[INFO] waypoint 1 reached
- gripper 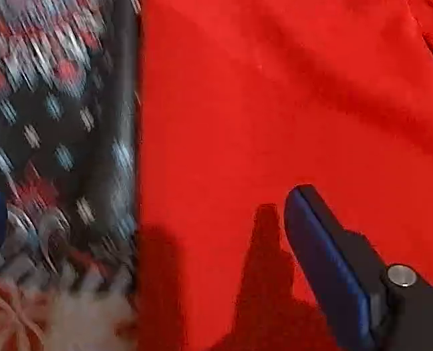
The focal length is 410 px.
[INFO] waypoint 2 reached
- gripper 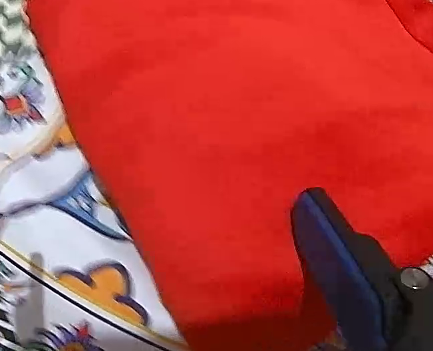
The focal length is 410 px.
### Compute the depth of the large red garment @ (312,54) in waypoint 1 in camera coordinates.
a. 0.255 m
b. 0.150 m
b.

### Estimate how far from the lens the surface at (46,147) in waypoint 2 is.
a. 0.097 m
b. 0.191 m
b.

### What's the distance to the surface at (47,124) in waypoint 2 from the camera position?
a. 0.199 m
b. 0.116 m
a.

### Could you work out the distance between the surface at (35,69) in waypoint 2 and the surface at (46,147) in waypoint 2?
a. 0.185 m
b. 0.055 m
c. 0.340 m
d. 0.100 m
b.

